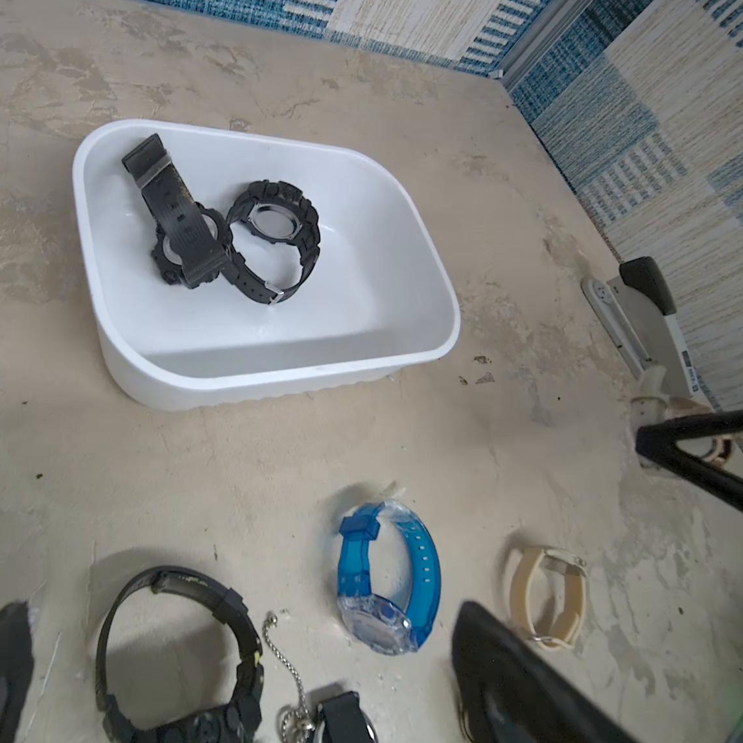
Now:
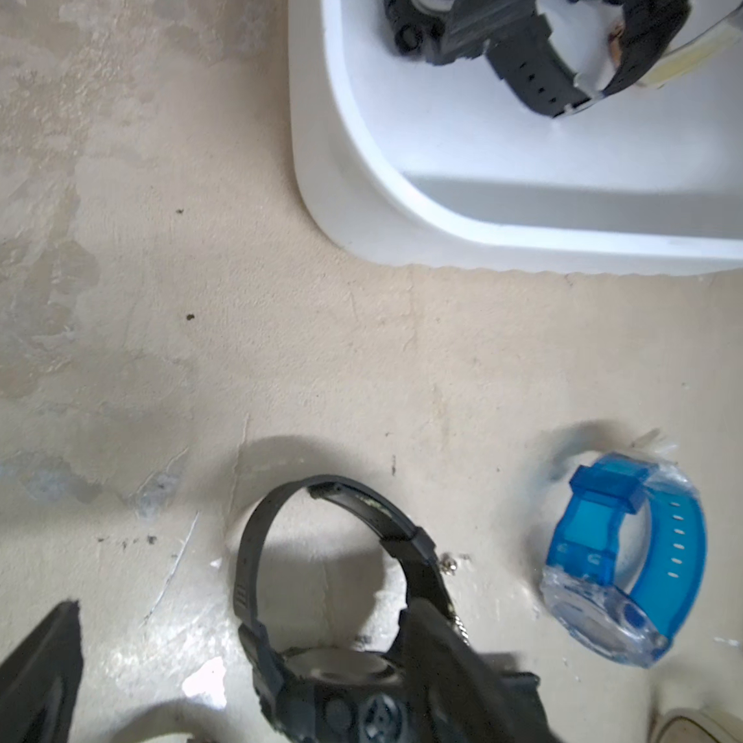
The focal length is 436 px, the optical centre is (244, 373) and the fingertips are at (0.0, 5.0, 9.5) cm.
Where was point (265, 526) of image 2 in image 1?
[114, 623]
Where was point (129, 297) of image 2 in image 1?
out of view
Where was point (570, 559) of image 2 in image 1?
[348, 585]
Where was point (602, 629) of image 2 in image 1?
[380, 632]
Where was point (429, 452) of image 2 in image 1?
[240, 535]
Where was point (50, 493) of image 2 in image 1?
out of view
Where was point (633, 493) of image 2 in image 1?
[370, 525]
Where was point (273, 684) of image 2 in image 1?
out of view
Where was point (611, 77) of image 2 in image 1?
[299, 279]
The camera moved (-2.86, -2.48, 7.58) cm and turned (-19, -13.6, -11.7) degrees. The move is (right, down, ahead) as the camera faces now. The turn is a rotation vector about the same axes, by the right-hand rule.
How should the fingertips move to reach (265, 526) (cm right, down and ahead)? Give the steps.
Same point in image 1: (114, 623)
Lens distortion: small, but non-square pixels can throw off triangulation
Estimated depth ≈ 15.4 cm
Right of the camera ≈ 0.7 cm
Down from the camera ≈ 5.1 cm
From the fingertips = (right, down, depth) - fingertips = (0.7, 5.1, 15.4) - (0.0, 5.0, 9.5) = (0.7, 0.1, 5.9) cm
Would closing now pinch that exact spot? no
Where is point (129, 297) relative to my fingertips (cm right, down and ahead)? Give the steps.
Same point in image 1: out of view, so can't triangulate
Estimated depth ≈ 16.2 cm
Right of the camera ≈ -4.3 cm
Down from the camera ≈ -2.6 cm
From the fingertips = (right, down, depth) - fingertips = (-4.3, -2.6, 16.2) - (0.0, 5.0, 9.5) = (-4.3, -7.6, 6.7) cm
Would closing now pinch that exact spot? no
